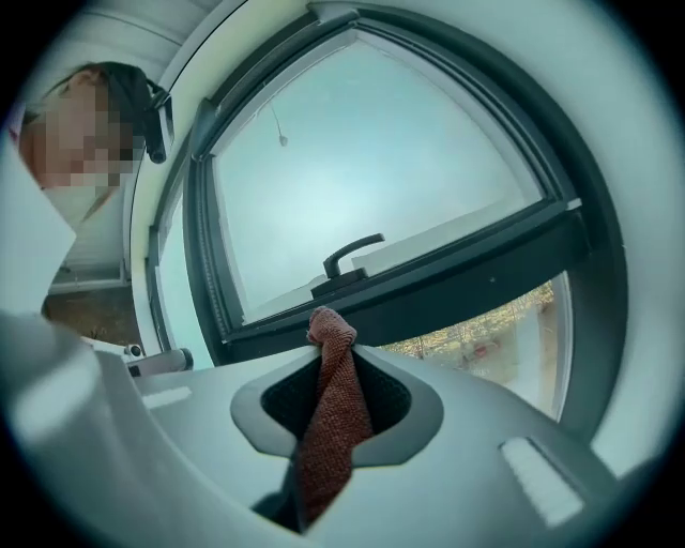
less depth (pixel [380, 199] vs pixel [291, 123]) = pixel [380, 199]
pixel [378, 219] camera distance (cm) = 30.0
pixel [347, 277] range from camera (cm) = 28.5
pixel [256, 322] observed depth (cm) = 37.2
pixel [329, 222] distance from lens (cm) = 34.4
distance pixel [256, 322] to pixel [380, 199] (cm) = 40.5
